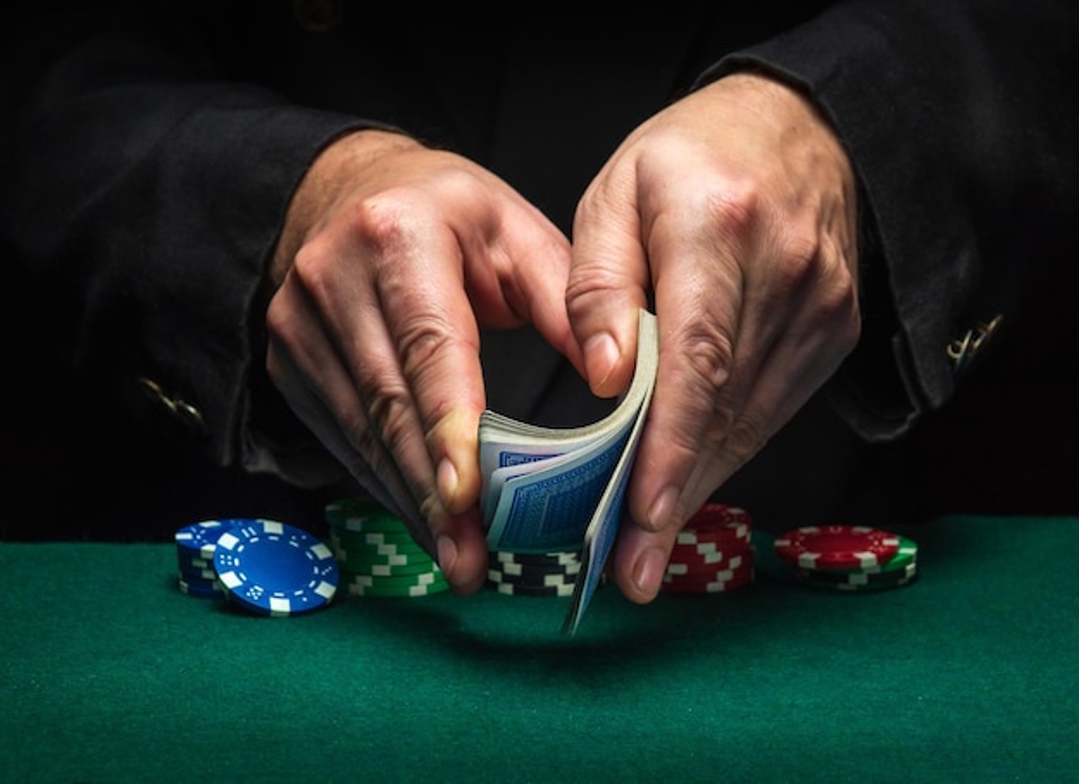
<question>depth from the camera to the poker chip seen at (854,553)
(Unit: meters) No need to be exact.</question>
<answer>0.64 m</answer>
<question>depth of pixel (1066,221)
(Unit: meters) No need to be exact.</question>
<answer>0.75 m</answer>
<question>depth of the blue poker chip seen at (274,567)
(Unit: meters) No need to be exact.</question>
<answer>0.62 m</answer>
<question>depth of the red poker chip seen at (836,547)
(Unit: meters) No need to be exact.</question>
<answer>0.65 m</answer>
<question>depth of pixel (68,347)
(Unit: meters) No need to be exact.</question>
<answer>0.78 m</answer>
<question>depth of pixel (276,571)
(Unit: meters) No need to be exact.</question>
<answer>0.62 m</answer>
